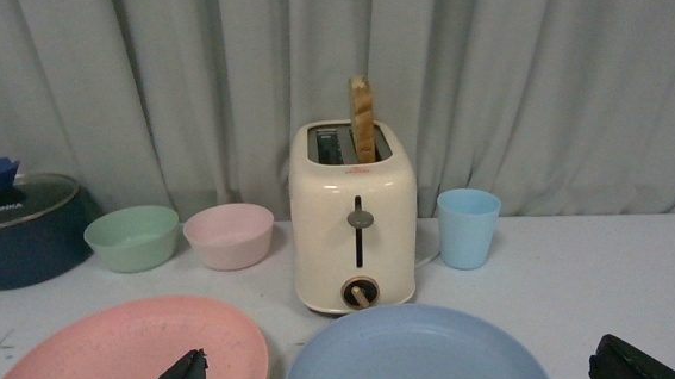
Q: The small pink bowl near [227, 249] narrower than 50 mm?
Options: No | Yes
A: No
Q: In the photo, is the green bowl near [114, 235] further right or further left than the small pink bowl near [227, 249]?
Options: right | left
A: left
